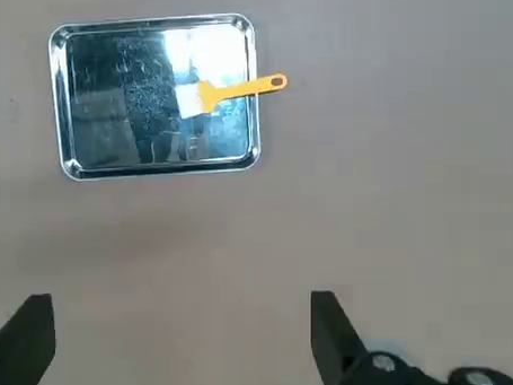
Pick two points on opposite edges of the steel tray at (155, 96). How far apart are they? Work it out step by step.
Real size ≈ 20.4 cm
Edges: (150, 19), (160, 173)
Apparent size = sqrt((160 - 150)^2 + (173 - 19)^2) = 154 px
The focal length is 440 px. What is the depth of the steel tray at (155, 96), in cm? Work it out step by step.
Depth = focal length * real size / apparent size = 440 * 20.4 / 154 = 58.3 cm
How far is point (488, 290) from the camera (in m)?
0.624
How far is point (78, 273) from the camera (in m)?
0.611
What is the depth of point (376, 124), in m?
0.597
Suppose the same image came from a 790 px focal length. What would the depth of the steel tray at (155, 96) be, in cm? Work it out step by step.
Depth = focal length * real size / apparent size = 790 * 20.4 / 154 = 104.6 cm
